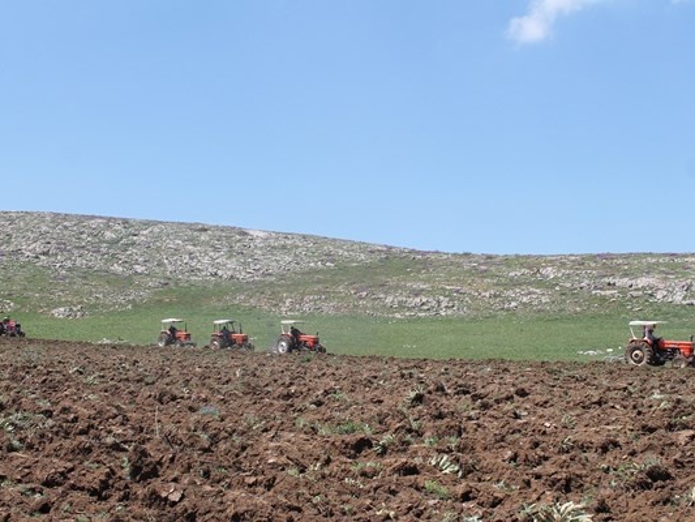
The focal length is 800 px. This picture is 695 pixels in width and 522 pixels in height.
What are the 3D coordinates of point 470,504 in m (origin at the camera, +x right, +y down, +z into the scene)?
(1.63, 3.23, 10.63)

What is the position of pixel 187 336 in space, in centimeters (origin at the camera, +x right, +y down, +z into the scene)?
(-881, 412, 4438)

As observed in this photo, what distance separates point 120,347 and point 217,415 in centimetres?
2367

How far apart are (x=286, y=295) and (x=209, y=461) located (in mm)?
56643

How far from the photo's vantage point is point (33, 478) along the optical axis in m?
11.4

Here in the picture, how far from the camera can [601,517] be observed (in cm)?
999

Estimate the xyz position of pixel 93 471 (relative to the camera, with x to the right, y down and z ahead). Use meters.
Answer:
(-3.69, 3.06, 11.75)

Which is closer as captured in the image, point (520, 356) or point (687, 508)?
point (687, 508)

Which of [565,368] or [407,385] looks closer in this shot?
[407,385]

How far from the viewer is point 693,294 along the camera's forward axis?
6203 cm

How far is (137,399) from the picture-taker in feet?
60.3

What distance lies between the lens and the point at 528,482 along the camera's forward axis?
37.7 feet

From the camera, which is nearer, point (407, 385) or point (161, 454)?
point (161, 454)

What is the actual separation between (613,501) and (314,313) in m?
52.8

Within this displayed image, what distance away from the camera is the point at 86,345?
39.9m

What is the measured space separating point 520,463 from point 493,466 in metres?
0.48

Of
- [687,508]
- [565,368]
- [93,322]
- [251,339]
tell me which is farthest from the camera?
[93,322]

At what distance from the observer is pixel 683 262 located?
240ft

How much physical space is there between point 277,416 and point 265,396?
2936 millimetres

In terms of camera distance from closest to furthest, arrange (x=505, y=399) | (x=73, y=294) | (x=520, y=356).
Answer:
(x=505, y=399)
(x=520, y=356)
(x=73, y=294)

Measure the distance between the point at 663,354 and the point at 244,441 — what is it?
21.6m

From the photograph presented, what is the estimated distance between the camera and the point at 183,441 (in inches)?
550

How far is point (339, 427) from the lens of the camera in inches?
609
